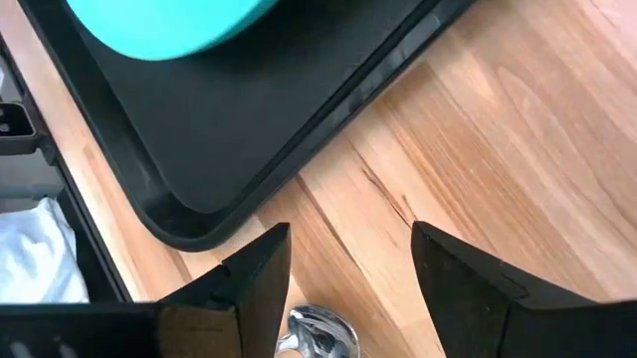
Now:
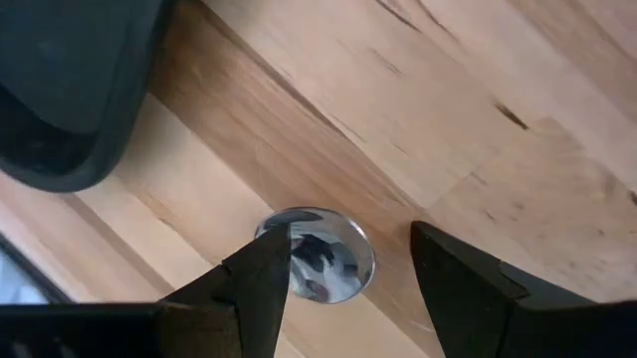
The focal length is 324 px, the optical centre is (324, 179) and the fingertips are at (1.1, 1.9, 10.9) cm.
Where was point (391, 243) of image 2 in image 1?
[375, 345]
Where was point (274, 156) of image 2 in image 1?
[314, 266]
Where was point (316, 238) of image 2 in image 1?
[327, 333]
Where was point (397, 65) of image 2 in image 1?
[396, 240]
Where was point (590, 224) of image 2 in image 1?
out of view
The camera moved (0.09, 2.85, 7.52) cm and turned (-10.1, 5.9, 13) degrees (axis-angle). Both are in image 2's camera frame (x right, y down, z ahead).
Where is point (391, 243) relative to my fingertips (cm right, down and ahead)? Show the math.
Match in image 1: (375, 345)
Lens distortion: small
Corrected for the turn = (375, 345) rotated by (10.1, -5.9, -13) degrees = (366, 266)
Shift in x = 366 - 391 = -25 px
Pixels from centre = 366 - 324 = 42 px
Depth = (focal length × move right - pixels from centre × move ahead) / shift = (324 × 0.09 - 42 × 7.52) / (-25) = (29.16 - 315.84) / (-25) = -286.68 / (-25) = 11.5 cm
Right of the camera = (x - centre x) × depth / focal length = (391 - 324) × 11.5 / 324 = 2.4 cm
Down from the camera = (y - centre y) × depth / focal length = (243 - 179) × 11.5 / 324 = 2.3 cm
Offset = (right, down, depth) - fingertips = (2.4, 2.3, 11.5) - (1.1, 1.9, 10.9) = (1.3, 0.4, 0.6) cm
Between the fingers? yes
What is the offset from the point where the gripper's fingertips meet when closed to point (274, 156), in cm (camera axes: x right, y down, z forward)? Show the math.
Match in image 1: (314, 266)
Lens distortion: small
Corrected for the turn = (314, 266) rotated by (10.1, -5.9, -13) degrees = (294, 211)
Shift in y = 211 - 156 = 55 px
Pixels from centre = 211 - 179 = 32 px
Depth = (focal length × move down - pixels from centre × move ahead) / shift = (324 × 2.85 - 32 × 7.52) / 55 = (923.4 - 240.64) / 55 = 682.76 / 55 = 12.4 cm
Right of the camera = (x - centre x) × depth / focal length = (274 - 324) × 12.4 / 324 = -1.9 cm
Down from the camera = (y - centre y) × depth / focal length = (156 - 179) × 12.4 / 324 = -0.9 cm
Offset = (right, down, depth) - fingertips = (-1.9, -0.9, 12.4) - (1.1, 1.9, 10.9) = (-3.0, -2.8, 1.5) cm
Between the fingers? no
